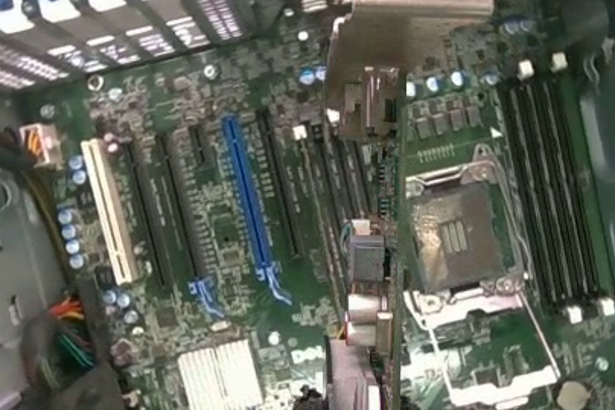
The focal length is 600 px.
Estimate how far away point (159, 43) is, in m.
0.326
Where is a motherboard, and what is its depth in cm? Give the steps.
Position in the image: (210, 189)
Edge pixels: (97, 295), (592, 193)
Size in pixels = √((592 - 97)² + (295 - 193)²) = 505 px
Real size ≈ 30.7 cm
Distance from the camera = focal length · real size / size in pixels = 600 · 30.7 / 505 = 36.5 cm
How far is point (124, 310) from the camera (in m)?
0.365
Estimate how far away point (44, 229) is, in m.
0.356
